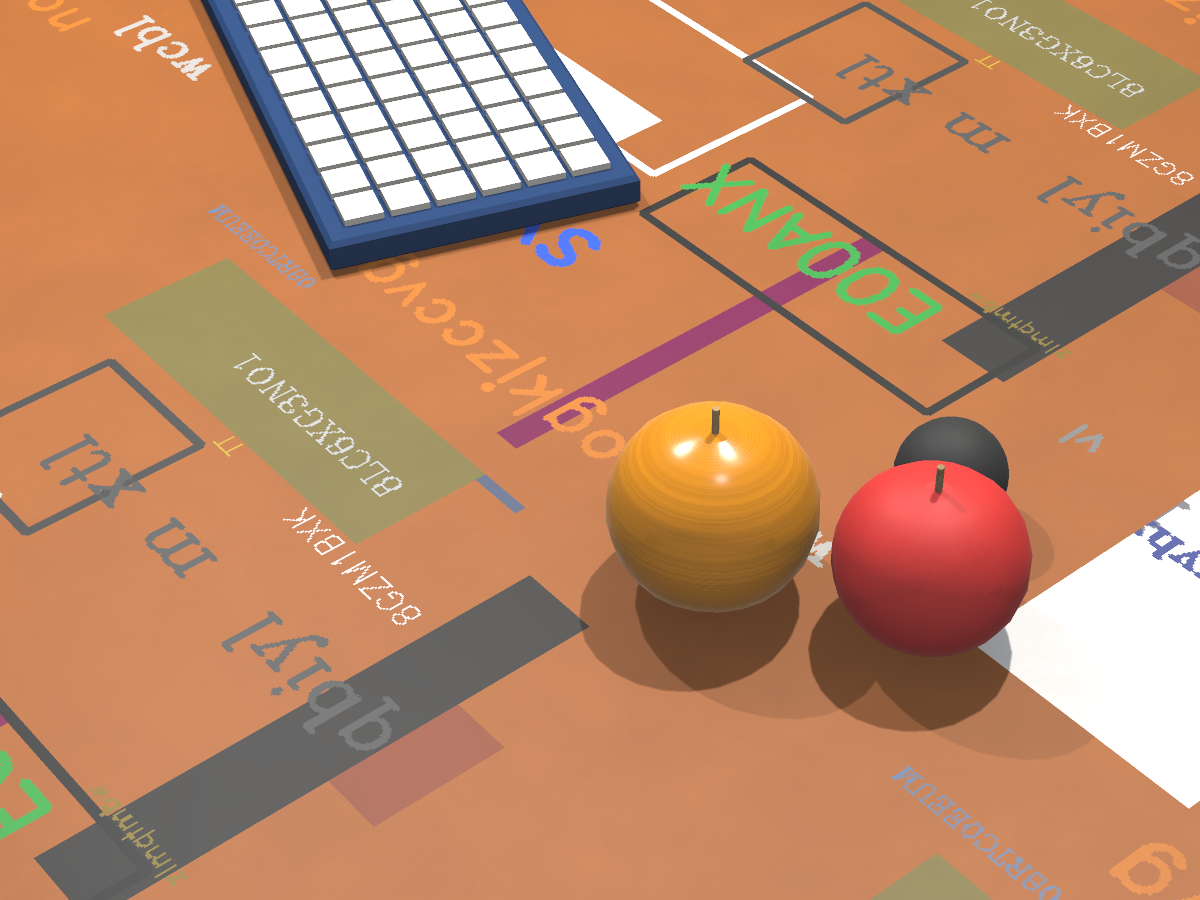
Query: Tell me the distance from the viewpoint to the point at (497, 211). No need to be exact.
Result: about 103 cm
Query: How much distance separates the camera from the point at (932, 485)? No need to be exact.
Result: about 84 cm
Query: How far is the point at (570, 150) from where the picture was taken? No need to be exact.
Result: about 105 cm
Query: Depth reading at the point at (634, 375)? No need to be exact.
Result: about 97 cm
Query: Could you check which is nearer to the camera, the point at (490, 729) or the point at (349, 125)?
Result: the point at (490, 729)
Query: For this image, determine the depth of the point at (488, 107). No need to be exact.
Result: about 108 cm
